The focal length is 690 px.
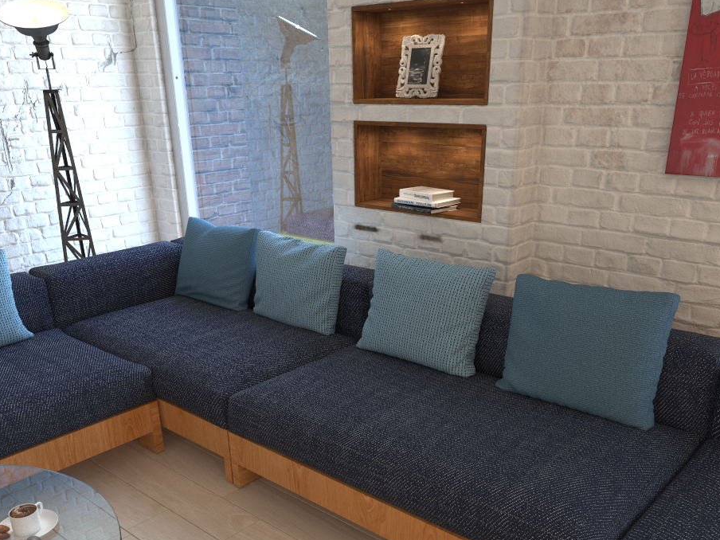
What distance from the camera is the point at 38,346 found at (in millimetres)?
2929

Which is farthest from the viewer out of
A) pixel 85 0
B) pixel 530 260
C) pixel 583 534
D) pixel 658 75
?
pixel 85 0

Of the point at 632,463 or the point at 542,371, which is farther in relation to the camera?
the point at 542,371

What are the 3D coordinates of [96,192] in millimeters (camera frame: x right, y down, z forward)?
(-1627, -466, 4443)

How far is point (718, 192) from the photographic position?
2.44 meters

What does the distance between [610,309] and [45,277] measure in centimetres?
247

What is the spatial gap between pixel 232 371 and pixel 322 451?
2.08 ft

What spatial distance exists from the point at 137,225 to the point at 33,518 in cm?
324

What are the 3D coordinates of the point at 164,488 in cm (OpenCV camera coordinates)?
(-76, 84, 258)

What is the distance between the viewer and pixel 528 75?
8.85 feet

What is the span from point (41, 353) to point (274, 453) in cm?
116

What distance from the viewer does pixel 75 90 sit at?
428 centimetres

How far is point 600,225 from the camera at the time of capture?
274 cm

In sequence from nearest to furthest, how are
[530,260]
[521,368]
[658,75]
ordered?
1. [521,368]
2. [658,75]
3. [530,260]

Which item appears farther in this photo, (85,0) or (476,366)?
(85,0)

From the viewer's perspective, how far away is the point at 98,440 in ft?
8.61

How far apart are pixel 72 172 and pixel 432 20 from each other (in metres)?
2.40

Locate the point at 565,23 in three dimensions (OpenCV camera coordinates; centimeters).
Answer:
(74, -87, 271)

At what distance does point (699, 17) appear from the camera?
238cm

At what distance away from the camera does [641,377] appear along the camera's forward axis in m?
2.10

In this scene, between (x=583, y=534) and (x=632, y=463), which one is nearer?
(x=583, y=534)

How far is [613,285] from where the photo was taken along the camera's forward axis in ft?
8.98

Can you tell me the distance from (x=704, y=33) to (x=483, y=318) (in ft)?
3.76
